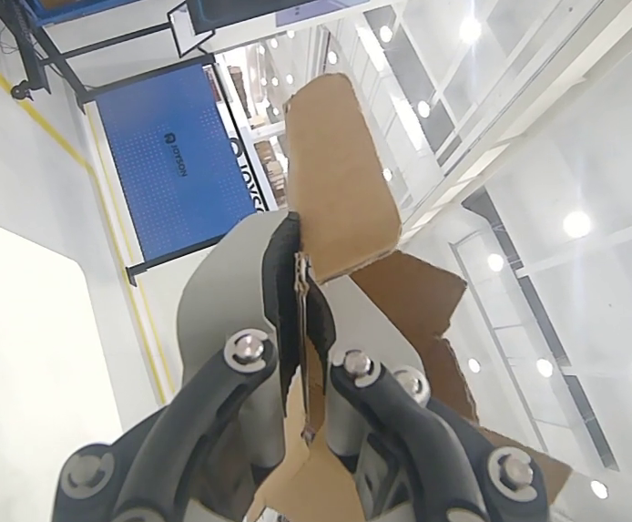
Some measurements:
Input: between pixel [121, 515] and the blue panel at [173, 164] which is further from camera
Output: The blue panel at [173, 164].
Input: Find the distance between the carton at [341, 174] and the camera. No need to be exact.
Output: 12 cm.
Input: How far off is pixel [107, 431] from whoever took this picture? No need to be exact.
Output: 62 cm.
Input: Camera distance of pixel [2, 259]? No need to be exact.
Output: 48 cm.
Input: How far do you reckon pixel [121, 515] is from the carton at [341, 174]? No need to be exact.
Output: 9 cm.
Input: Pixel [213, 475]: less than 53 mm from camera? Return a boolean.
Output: False
